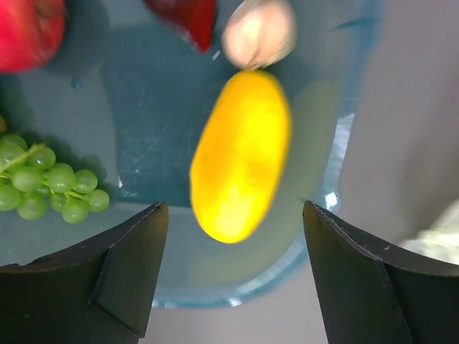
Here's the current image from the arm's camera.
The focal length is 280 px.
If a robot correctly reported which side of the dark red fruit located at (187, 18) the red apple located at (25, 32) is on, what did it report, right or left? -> left
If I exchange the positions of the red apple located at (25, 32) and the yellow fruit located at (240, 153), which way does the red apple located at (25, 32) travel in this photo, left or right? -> right
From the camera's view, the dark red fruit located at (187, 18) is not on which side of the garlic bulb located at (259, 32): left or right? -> right
